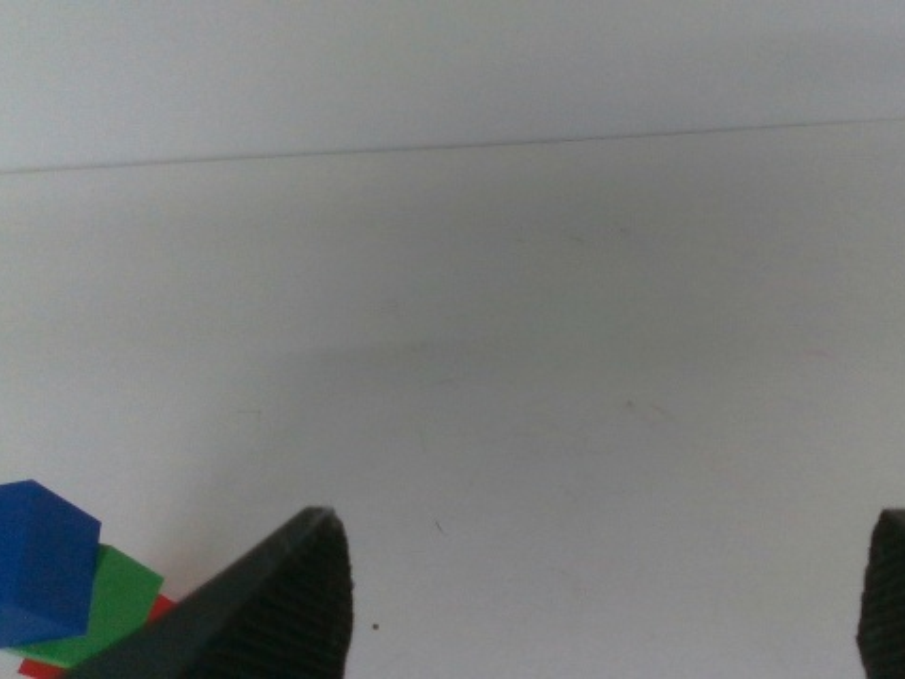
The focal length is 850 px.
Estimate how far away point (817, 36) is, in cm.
56.2
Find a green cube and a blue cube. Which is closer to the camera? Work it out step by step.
Green cube: pixel (123, 581), depth: about 38.4 cm
Blue cube: pixel (27, 536), depth: about 33.9 cm
Compare the depths: 33.9 < 38.4
Answer: blue cube
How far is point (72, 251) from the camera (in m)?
0.612
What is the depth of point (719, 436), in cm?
49.7
